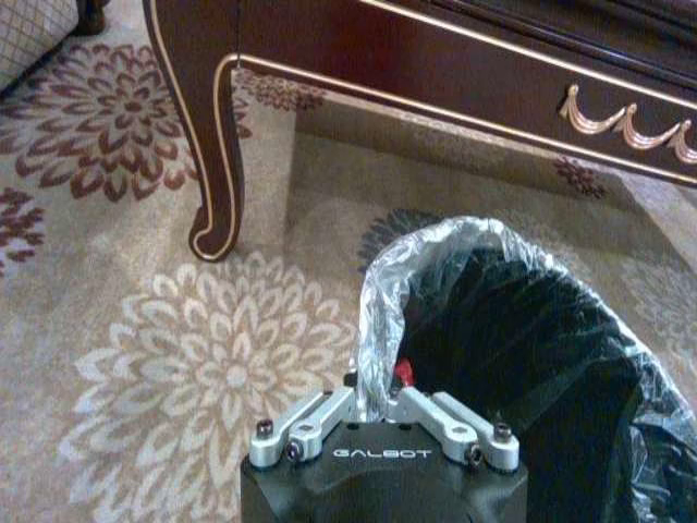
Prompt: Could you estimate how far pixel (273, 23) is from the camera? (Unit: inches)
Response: Pixel (273, 23) lies at roughly 18.6 inches from the camera.

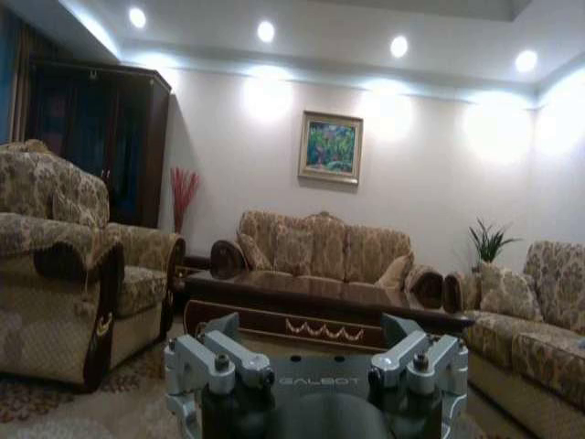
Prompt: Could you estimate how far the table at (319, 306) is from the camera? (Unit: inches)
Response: The table at (319, 306) lies at roughly 67.0 inches from the camera.

